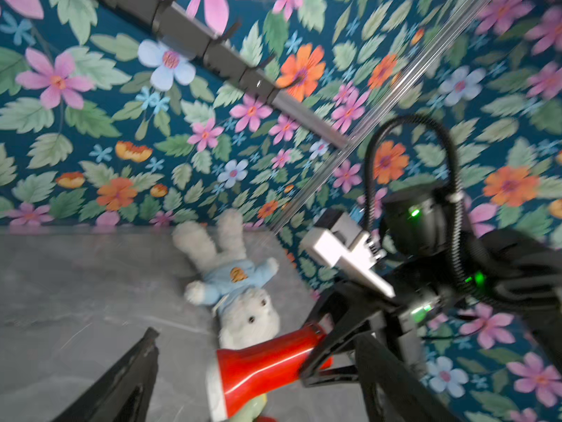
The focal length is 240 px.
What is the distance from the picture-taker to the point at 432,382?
2.256ft

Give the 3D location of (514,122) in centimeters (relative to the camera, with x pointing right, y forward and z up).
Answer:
(54.6, 60.1, 19.4)

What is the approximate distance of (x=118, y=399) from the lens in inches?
2.51

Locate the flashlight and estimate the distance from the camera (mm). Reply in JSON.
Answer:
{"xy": [257, 368], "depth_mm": 181}

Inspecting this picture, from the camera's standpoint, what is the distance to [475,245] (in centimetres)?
23.4

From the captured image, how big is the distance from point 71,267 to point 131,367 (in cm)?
44.9

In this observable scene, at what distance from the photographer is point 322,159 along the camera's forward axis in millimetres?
829

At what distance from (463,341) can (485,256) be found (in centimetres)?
58.4

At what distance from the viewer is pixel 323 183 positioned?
88.9cm

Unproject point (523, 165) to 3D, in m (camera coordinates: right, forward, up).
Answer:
(0.558, 0.591, 0.099)

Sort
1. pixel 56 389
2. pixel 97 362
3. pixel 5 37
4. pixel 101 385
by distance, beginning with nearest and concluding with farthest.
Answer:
pixel 101 385
pixel 5 37
pixel 56 389
pixel 97 362

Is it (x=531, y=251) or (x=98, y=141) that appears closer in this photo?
(x=531, y=251)

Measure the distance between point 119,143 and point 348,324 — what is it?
1.419 ft

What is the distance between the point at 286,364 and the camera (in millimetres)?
189

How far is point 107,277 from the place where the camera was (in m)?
0.413

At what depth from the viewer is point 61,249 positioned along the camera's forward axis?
39.1 cm

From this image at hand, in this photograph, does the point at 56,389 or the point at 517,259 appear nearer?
the point at 517,259

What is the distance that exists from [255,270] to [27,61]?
48.2cm
